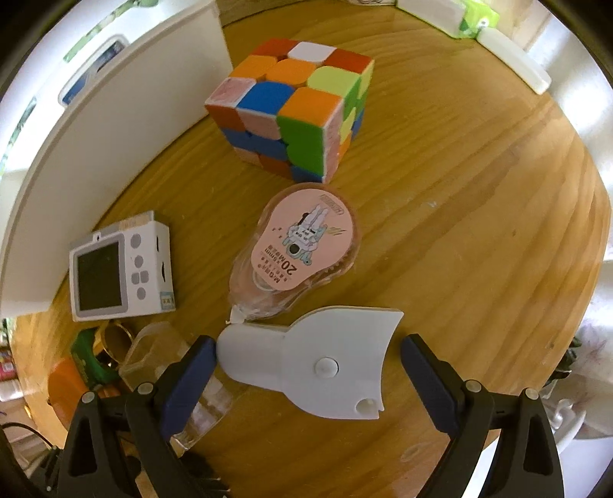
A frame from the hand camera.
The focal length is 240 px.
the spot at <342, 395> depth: 0.089 m.
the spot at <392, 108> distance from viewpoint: 0.118 m.
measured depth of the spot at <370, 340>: 0.090 m.
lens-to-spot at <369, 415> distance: 0.088 m.
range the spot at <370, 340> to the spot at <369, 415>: 0.036 m.
